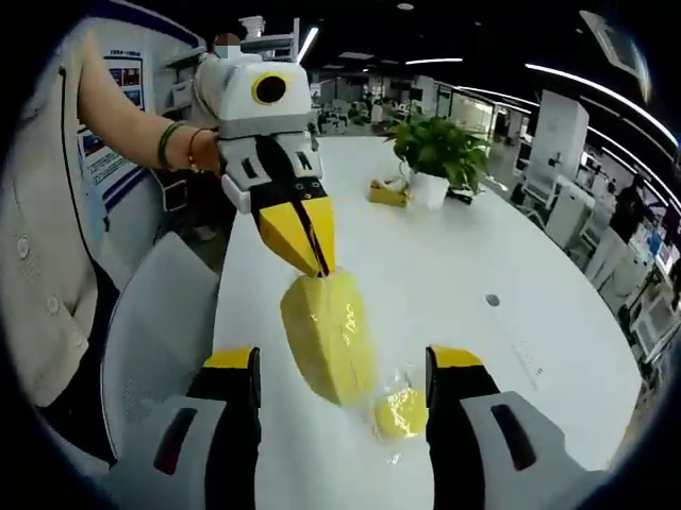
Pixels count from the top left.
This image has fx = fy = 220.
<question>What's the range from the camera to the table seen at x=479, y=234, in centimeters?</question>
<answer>64.0cm.</answer>
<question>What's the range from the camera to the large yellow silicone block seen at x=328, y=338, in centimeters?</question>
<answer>11.6cm.</answer>
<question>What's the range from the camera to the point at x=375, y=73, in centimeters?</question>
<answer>443.5cm.</answer>
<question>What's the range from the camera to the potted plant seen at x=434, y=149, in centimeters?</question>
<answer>58.5cm.</answer>
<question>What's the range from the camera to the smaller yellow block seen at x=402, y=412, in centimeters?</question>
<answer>23.7cm.</answer>
